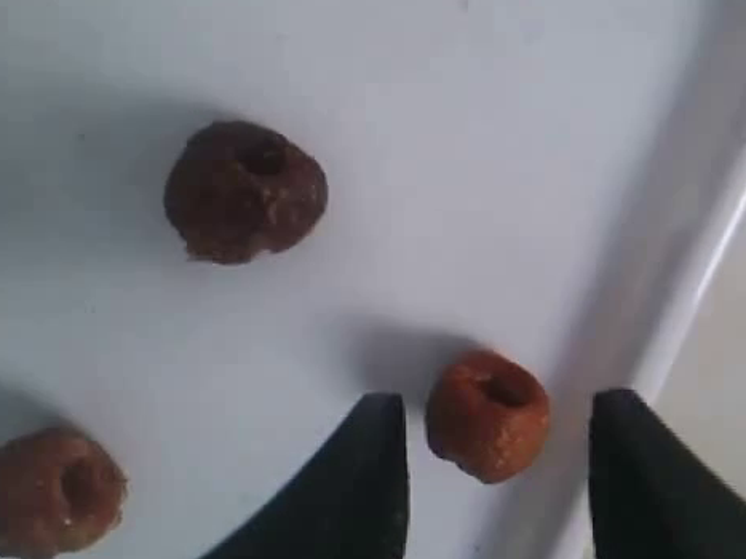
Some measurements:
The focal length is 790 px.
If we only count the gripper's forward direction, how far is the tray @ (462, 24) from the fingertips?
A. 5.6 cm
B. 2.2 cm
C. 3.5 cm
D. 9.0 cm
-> A.
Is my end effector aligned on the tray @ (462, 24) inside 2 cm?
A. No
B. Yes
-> A.
